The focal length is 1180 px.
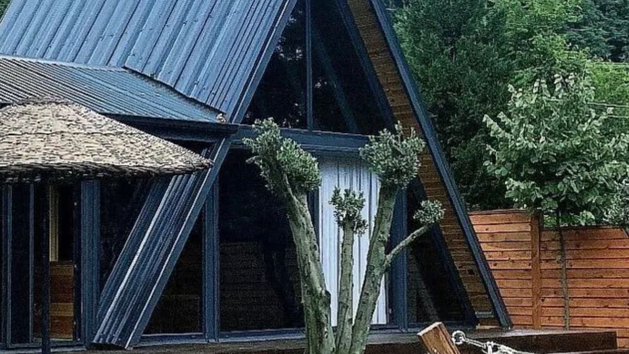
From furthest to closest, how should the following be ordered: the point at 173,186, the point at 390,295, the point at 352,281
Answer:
the point at 390,295, the point at 173,186, the point at 352,281

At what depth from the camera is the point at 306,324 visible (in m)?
9.22

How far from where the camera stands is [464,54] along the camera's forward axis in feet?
66.4

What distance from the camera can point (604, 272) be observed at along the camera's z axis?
1441cm

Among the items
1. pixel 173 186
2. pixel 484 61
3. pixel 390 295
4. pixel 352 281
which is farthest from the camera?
pixel 484 61

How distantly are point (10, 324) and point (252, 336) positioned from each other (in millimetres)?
2577

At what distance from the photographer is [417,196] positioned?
1346cm

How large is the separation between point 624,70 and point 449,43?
17.8 metres

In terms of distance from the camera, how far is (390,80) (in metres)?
13.0

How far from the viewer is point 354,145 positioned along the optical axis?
12848 mm

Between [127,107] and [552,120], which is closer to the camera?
[127,107]

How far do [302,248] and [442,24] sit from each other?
1273 centimetres

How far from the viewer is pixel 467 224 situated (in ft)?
44.1

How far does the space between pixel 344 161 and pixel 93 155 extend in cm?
649

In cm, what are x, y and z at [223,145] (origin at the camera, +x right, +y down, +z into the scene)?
(-87, -30, 1131)

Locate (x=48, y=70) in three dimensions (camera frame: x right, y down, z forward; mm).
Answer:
(-2695, -1078, 12038)

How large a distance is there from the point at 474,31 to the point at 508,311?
734 centimetres

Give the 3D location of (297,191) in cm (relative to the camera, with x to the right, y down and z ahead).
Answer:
(-13, 12, 919)

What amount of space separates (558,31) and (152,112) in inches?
1111

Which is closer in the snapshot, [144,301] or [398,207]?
[144,301]

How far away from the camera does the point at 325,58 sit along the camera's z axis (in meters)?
12.8

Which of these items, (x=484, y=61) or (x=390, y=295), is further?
(x=484, y=61)

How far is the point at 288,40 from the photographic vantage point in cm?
1243
